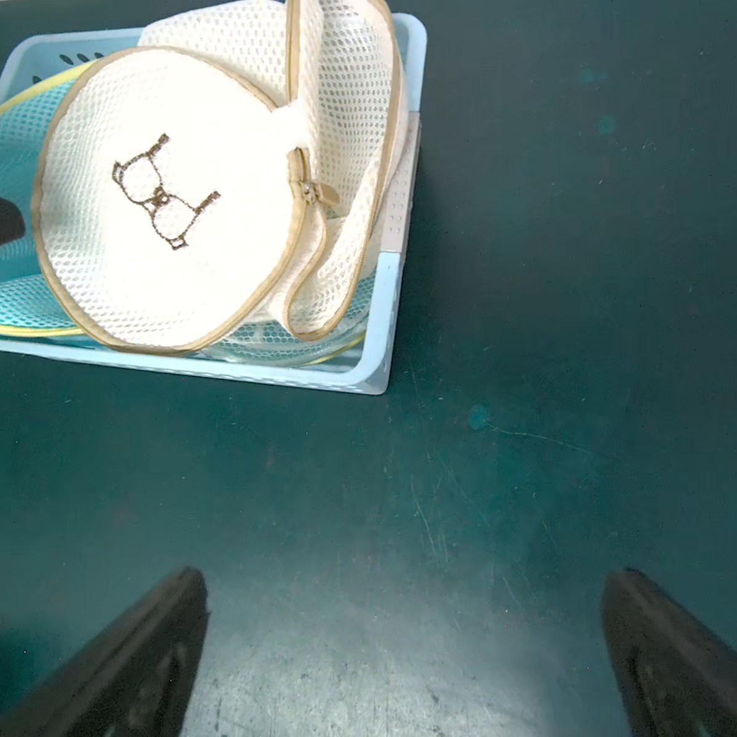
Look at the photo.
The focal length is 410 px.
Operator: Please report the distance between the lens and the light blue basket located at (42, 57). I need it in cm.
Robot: The light blue basket located at (42, 57) sits about 29 centimetres away.
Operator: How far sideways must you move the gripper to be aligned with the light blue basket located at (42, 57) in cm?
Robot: Probably 26 centimetres to the left.
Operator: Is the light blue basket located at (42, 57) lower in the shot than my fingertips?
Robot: No.
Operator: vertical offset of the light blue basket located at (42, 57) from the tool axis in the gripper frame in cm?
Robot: Moving 13 centimetres up aligns it.
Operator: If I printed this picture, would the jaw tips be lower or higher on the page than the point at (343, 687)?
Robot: The jaw tips are higher in the picture.
